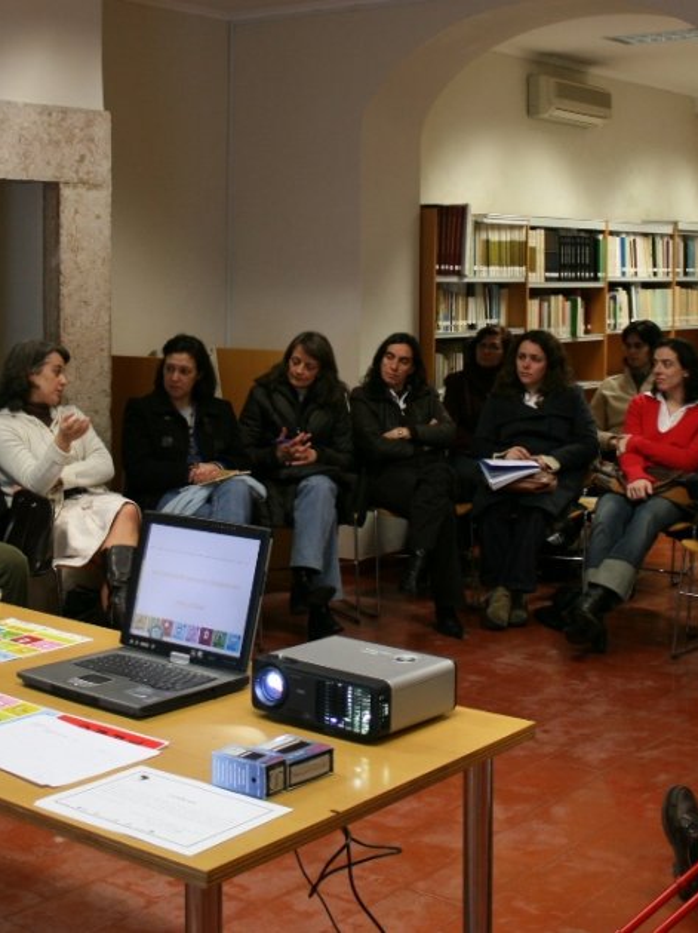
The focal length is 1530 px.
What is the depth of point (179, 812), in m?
2.432
